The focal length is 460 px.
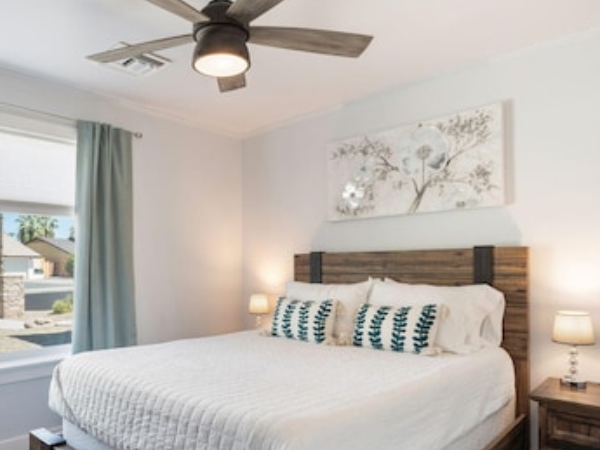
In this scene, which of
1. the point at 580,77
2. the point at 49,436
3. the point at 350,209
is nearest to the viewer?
the point at 49,436

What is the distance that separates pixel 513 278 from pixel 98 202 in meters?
2.85

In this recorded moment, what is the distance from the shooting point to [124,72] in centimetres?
302

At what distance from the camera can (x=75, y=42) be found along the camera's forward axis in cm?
263

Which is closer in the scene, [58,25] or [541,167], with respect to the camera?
[58,25]

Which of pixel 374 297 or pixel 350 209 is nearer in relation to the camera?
pixel 374 297

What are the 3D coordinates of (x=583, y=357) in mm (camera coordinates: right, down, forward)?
(1593, 780, 2861)

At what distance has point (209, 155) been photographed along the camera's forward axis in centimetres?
430

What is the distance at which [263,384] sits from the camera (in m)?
1.82

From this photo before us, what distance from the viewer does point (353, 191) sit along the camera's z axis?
149 inches

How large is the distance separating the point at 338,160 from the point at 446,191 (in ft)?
3.03

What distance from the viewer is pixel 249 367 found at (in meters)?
2.14

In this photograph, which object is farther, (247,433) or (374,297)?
(374,297)

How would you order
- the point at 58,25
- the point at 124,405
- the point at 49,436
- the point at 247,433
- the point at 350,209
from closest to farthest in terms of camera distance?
the point at 247,433 < the point at 124,405 < the point at 49,436 < the point at 58,25 < the point at 350,209

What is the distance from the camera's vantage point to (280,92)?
365 centimetres

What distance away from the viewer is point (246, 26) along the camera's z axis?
1992 millimetres

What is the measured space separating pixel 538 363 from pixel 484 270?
25.3 inches

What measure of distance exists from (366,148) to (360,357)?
1.81 m

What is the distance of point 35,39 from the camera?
2.56 meters

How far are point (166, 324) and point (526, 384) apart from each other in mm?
2637

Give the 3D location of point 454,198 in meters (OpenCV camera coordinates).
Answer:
(1.01, -0.16, 3.33)

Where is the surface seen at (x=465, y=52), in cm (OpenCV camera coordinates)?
(99, -105, 317)

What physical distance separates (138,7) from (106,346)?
2240 mm
